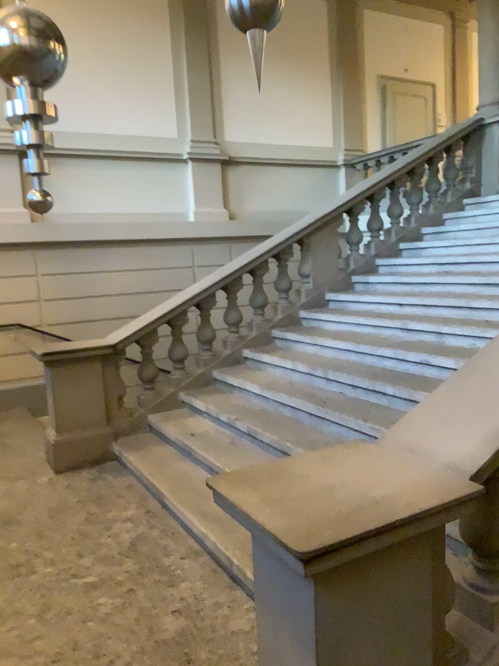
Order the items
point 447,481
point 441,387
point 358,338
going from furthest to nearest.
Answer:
point 358,338 > point 441,387 > point 447,481

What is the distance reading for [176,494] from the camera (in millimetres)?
3494

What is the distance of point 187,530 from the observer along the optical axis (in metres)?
3.20

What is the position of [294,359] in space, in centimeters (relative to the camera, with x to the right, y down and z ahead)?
(37, 27, 454)

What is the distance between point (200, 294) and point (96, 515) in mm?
2077

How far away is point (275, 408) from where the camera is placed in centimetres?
406

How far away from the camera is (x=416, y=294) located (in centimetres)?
473

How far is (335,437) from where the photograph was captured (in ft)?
11.4

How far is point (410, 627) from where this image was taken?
1.52 meters

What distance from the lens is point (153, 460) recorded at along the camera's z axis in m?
4.07

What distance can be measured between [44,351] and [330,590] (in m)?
3.57

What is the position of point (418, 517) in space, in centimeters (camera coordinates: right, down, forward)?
(42, 48, 138)

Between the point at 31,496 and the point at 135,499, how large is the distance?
2.55 ft

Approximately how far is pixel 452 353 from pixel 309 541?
270cm

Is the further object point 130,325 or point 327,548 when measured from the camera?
point 130,325

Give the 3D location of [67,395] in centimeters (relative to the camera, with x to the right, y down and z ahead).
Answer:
(-143, 55, 440)

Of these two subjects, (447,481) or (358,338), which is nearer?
(447,481)

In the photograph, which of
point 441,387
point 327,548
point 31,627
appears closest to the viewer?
point 327,548

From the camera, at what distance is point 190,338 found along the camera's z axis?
497cm

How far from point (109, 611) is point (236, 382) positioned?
7.75 ft

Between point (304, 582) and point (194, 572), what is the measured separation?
1.62 m

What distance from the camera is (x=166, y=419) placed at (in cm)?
473
